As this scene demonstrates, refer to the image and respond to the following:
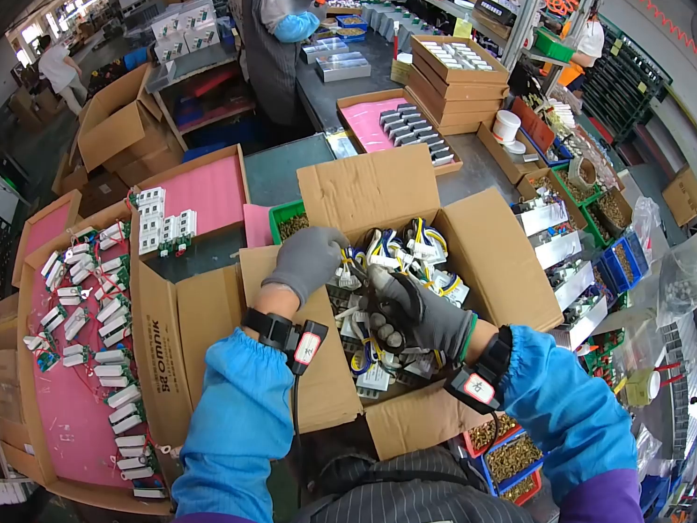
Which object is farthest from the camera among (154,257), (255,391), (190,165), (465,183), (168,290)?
(465,183)

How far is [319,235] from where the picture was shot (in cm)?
37.3

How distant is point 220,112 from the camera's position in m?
1.550

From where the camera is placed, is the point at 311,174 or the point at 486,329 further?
the point at 311,174

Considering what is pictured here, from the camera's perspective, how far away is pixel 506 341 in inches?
11.12

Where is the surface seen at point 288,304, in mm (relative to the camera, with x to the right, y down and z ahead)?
(-67, 48, 312)

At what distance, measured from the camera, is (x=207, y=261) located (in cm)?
73.6

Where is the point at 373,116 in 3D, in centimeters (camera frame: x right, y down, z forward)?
(9.1, -51.6, 93.2)

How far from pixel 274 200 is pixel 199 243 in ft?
0.826

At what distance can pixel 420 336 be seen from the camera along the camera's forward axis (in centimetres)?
34.0

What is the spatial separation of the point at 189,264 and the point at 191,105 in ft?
4.705

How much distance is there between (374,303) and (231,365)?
0.213 m

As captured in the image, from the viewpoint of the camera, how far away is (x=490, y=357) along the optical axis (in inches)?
11.13

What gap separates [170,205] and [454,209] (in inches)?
32.33

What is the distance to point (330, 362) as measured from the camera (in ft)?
1.229

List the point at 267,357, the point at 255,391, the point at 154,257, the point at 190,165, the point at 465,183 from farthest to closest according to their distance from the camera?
the point at 465,183
the point at 190,165
the point at 154,257
the point at 267,357
the point at 255,391

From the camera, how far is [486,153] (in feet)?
3.036

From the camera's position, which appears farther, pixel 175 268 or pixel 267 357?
pixel 175 268

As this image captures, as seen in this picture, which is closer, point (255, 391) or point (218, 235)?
point (255, 391)

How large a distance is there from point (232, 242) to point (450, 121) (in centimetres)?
80.7

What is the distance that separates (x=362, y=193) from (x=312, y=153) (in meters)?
0.514

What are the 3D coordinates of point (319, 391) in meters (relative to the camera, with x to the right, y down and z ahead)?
(-0.037, 0.168, 0.344)

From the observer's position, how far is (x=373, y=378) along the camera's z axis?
1.304ft
